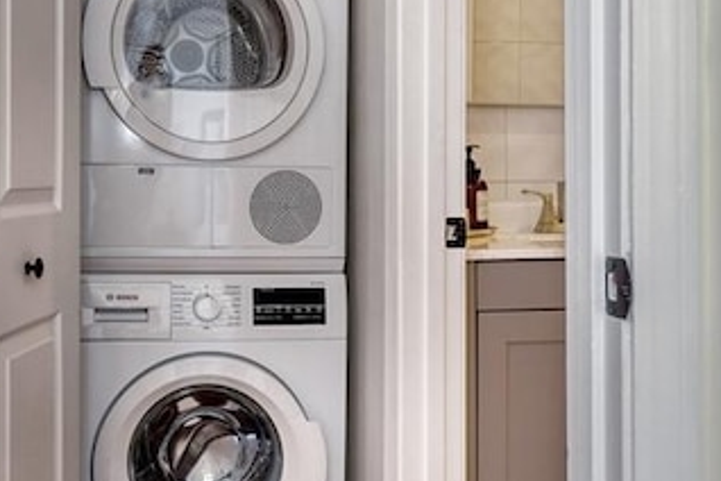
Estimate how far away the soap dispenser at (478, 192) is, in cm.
244.4
